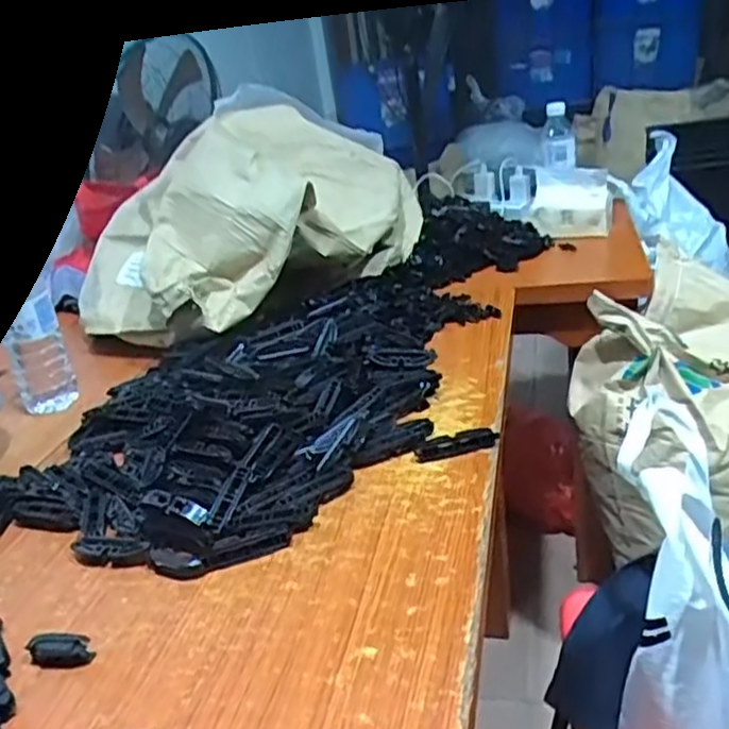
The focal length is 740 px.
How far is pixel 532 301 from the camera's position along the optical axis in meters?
1.074

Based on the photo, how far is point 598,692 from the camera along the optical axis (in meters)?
0.658

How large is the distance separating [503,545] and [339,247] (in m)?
0.641

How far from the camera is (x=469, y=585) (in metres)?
0.541

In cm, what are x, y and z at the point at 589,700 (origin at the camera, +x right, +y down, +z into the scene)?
(20.2, 30.2, 66.0)

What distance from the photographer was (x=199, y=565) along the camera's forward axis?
1.973 ft

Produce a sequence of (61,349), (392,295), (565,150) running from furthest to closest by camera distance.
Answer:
1. (565,150)
2. (392,295)
3. (61,349)

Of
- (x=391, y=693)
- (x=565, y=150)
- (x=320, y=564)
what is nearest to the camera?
(x=391, y=693)

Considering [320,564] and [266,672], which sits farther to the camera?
[320,564]

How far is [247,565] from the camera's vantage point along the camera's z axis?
601 mm

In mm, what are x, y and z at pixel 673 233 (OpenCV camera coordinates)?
(601, -255, 1431)

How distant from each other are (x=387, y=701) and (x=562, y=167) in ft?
3.481

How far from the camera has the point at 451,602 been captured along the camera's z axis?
528 millimetres

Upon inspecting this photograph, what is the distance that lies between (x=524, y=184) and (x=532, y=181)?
2.8cm

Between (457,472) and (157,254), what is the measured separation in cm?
55.3

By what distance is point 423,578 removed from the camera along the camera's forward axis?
557 millimetres

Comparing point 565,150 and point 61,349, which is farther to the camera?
point 565,150

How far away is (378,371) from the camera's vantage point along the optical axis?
0.841 metres

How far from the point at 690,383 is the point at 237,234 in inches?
24.80

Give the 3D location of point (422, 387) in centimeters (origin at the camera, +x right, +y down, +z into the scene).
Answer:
(6.2, 2.4, 78.5)

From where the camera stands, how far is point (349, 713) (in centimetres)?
46.0

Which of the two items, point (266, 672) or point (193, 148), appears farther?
point (193, 148)

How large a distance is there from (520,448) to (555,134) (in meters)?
0.621
